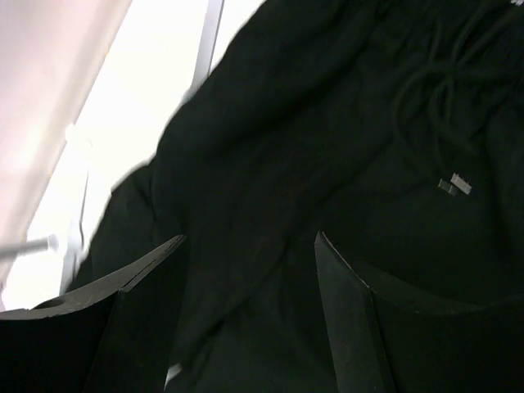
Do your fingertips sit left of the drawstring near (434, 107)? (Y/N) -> Y
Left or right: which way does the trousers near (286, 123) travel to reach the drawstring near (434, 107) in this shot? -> right
